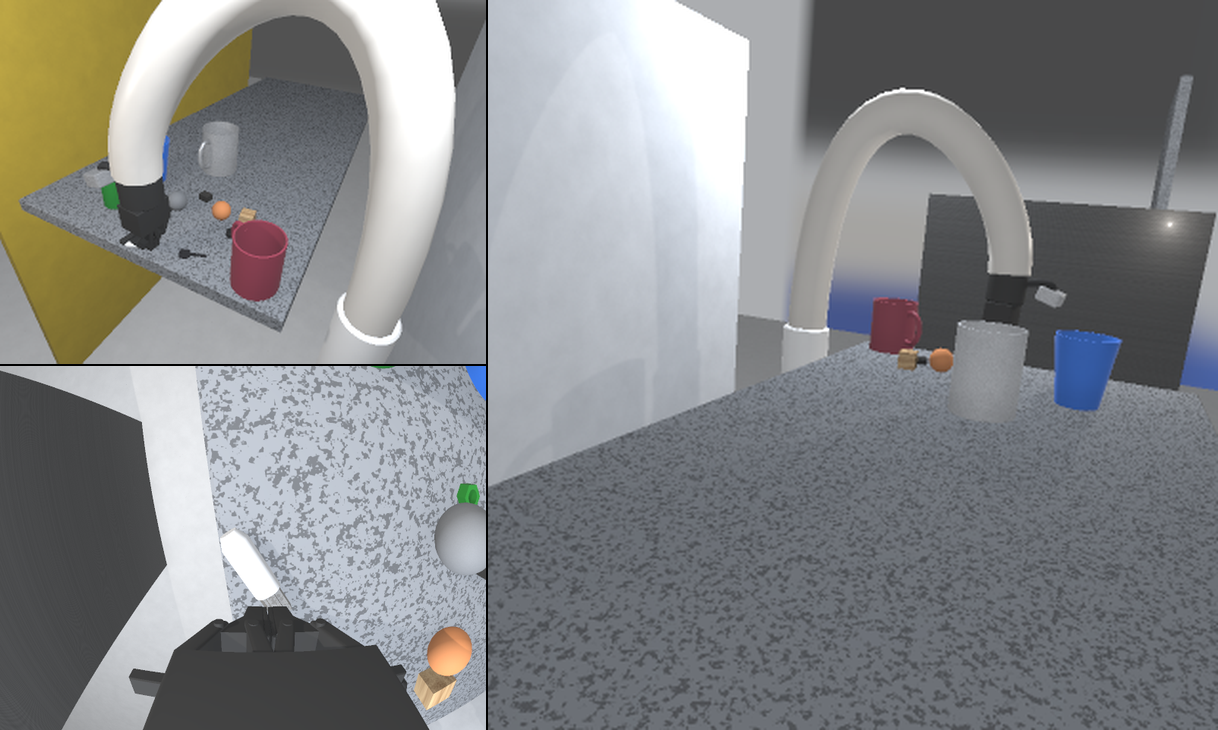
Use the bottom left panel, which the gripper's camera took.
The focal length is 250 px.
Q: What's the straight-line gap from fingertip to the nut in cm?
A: 14.9
